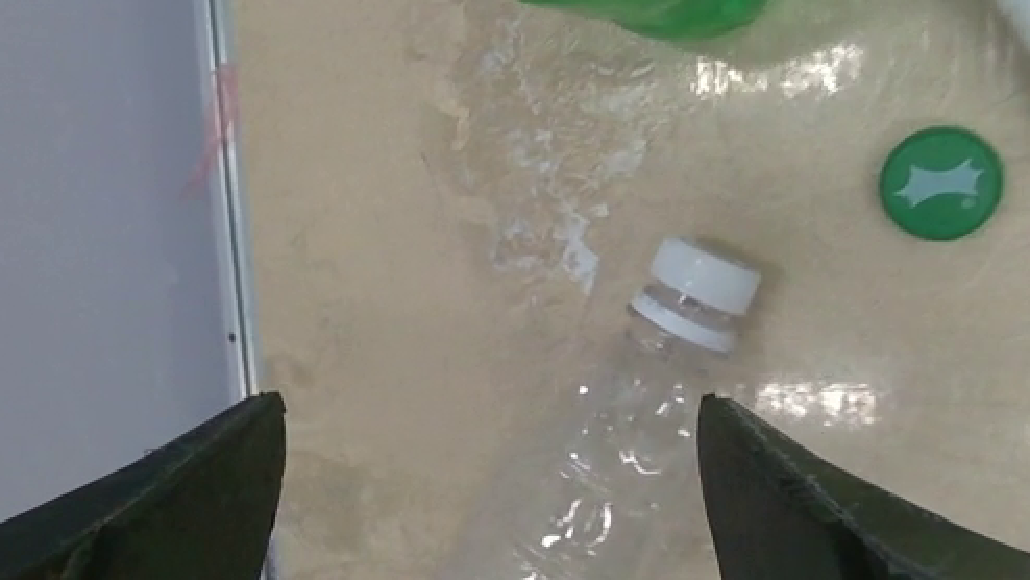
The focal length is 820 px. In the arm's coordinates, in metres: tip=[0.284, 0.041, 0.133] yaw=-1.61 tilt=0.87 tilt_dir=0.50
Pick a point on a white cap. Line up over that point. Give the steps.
White cap: pixel (703, 276)
Spot straight below the gripper: (667, 330)
Gap right in the picture ≈ 0.008 m
Gap up in the picture ≈ 0.015 m
Picture right, in the arm's axes = (cos(yaw), sin(yaw)) = (cos(-1.61), sin(-1.61)) = (-0.039, -0.999)
Picture up, in the arm's axes = (-sin(yaw), cos(yaw)) = (0.999, -0.039)
Move = gap right * picture right + gap up * picture up = 0.008 * (-0.039, -0.999) + 0.015 * (0.999, -0.039) = (0.015, -0.009) m
New position = tip + move = (0.284, 0.041) + (0.015, -0.009) = (0.299, 0.032) m
Length of the move = sqrt(0.015^2 + (-0.009)^2) = 0.017 m
Lined up already (within 0.02 m)? 0.017 < 0.02, so yes
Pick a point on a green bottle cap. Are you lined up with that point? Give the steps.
Green bottle cap: pixel (941, 184)
Spot straight below the gripper: (667, 330)
Gap right in the picture ≈ 0.063 m
Gap up in the picture ≈ 0.041 m
Picture right, in the arm's axes = (cos(yaw), sin(yaw)) = (cos(-1.61), sin(-1.61)) = (-0.039, -0.999)
Picture up, in the arm's axes = (-sin(yaw), cos(yaw)) = (0.999, -0.039)
Move = gap right * picture right + gap up * picture up = 0.063 * (-0.039, -0.999) + 0.041 * (0.999, -0.039) = (0.039, -0.065) m
New position = tip + move = (0.284, 0.041) + (0.039, -0.065) = (0.323, -0.024) m
Length of the move = sqrt(0.039^2 + (-0.065)^2) = 0.076 m
Lined up (within 0.02 m)? 0.076 >= 0.02, so no
